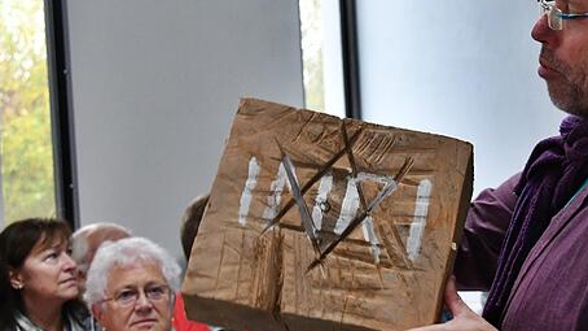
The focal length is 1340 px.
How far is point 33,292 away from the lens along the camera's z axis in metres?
4.52

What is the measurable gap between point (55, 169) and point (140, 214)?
0.48m

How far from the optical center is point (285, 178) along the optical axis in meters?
1.80

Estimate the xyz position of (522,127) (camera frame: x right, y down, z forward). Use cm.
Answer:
(110, -18, 650)

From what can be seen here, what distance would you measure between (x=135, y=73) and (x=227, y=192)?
4901 mm

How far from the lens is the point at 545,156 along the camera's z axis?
6.14 ft

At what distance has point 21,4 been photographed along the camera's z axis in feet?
20.6

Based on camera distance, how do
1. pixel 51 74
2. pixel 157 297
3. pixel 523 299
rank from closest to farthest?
pixel 523 299 < pixel 157 297 < pixel 51 74

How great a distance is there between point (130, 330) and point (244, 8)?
3.49 m

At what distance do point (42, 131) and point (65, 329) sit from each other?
2006mm

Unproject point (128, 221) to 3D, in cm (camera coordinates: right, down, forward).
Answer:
(-81, 27, 653)

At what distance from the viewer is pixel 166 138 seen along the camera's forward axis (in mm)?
6728

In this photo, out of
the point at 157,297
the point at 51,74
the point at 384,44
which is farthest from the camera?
the point at 384,44

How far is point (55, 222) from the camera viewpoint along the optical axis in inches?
187

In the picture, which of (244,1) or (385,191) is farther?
(244,1)

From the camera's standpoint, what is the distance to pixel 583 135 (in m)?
1.80

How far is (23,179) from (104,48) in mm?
767

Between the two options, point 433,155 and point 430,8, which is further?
point 430,8

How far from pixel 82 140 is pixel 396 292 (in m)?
4.88

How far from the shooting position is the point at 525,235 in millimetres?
1808

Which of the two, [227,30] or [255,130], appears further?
[227,30]

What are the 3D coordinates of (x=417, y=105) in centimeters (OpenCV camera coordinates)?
(68, -33, 741)

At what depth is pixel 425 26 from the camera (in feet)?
23.9
